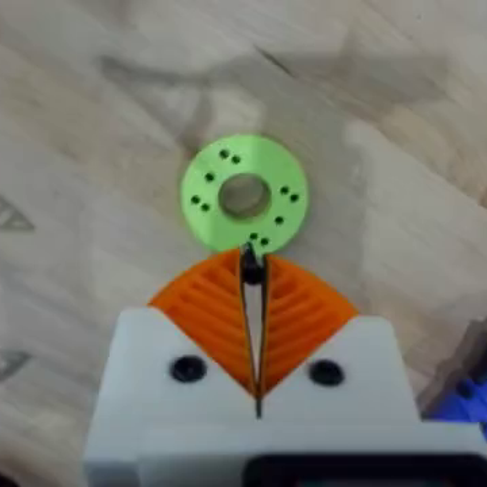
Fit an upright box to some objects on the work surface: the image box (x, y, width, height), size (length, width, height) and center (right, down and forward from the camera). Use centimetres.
green ring with holes: [181, 134, 129, 120], [8.6, 8.0, 1.9], [0.1, -3.6, 35.1] cm

